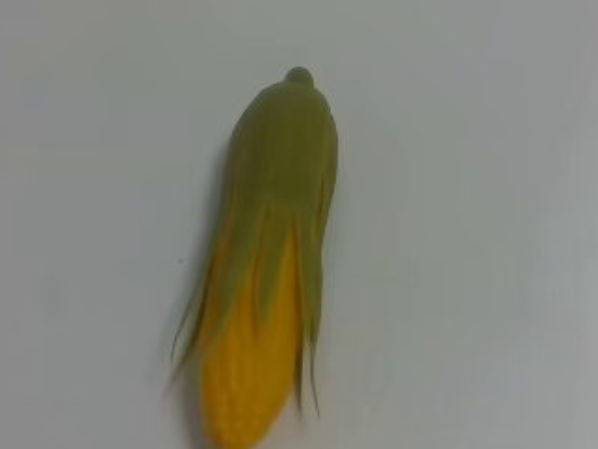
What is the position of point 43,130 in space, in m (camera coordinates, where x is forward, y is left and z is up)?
(0.563, 0.124, 0.046)

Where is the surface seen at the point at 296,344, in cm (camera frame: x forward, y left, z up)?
(44.5, 0.1, -4.7)

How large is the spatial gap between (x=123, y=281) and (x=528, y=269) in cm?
17.7

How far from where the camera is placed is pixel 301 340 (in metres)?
0.450

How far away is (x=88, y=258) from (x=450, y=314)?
16.2 cm

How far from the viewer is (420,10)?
60.7 cm

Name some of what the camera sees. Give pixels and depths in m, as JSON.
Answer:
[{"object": "corn", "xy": [264, 273], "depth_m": 0.445}]

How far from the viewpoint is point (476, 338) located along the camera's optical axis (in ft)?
1.534

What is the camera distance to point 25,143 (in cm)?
55.8

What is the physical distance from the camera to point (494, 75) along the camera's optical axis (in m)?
0.571

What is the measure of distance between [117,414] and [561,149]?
0.788 ft

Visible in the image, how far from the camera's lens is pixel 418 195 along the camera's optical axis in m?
0.521

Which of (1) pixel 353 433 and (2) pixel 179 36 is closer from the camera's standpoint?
(1) pixel 353 433

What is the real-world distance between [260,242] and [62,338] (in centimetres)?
9.7

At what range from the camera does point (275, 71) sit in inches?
22.94

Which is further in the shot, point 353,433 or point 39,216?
point 39,216

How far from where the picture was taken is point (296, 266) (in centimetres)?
45.4

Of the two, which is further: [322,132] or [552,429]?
[322,132]
